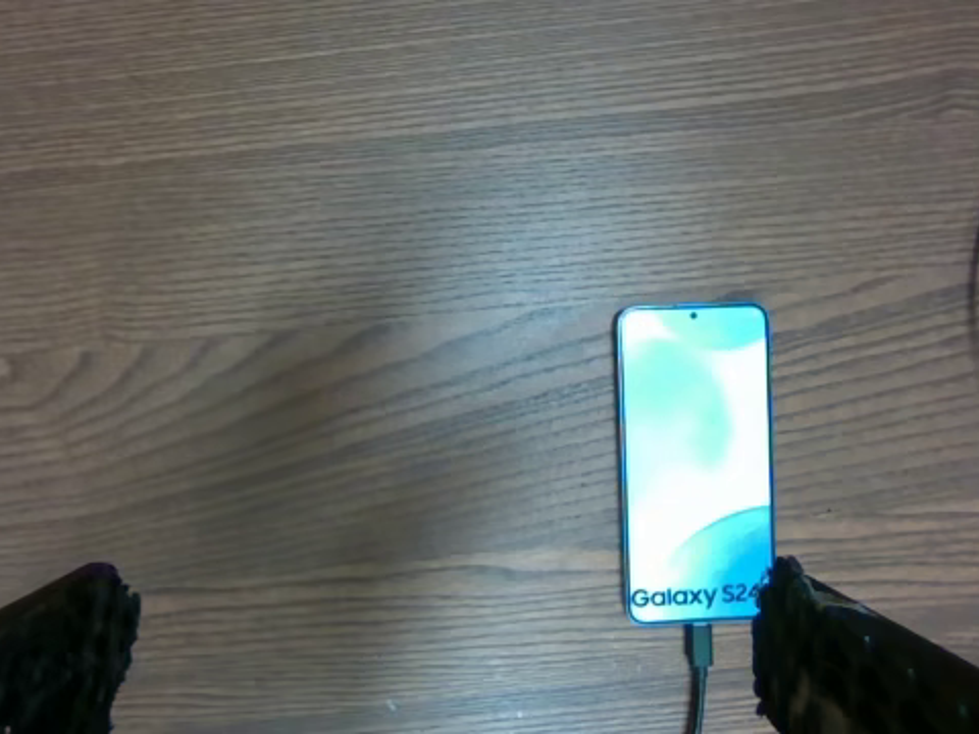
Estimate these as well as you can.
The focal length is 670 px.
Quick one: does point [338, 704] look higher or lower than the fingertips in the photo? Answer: In the photo, point [338, 704] appears lower than the fingertips.
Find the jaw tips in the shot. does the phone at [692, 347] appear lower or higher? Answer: In the shot, the phone at [692, 347] appears higher than the jaw tips.
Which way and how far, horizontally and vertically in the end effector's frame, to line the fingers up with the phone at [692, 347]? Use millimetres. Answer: Shift 118 mm right and 62 mm down.
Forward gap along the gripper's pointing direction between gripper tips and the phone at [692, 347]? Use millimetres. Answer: Roughly 226 mm.
